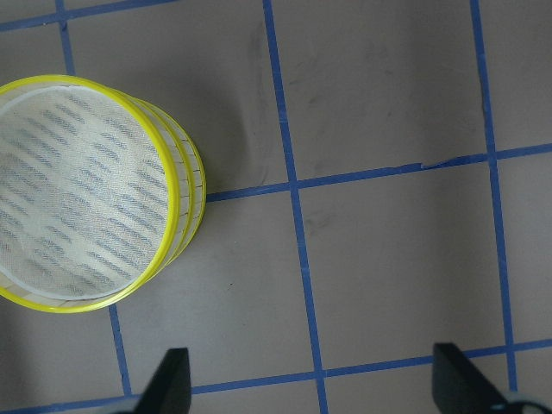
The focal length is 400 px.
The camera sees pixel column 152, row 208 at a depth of 39.5 cm.
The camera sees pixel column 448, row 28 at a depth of 45.8 cm.
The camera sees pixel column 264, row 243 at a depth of 48.5 cm.
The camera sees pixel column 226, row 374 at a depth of 50.1 cm.
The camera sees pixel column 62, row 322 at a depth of 49.9 cm.
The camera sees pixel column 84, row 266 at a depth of 40.2 cm.
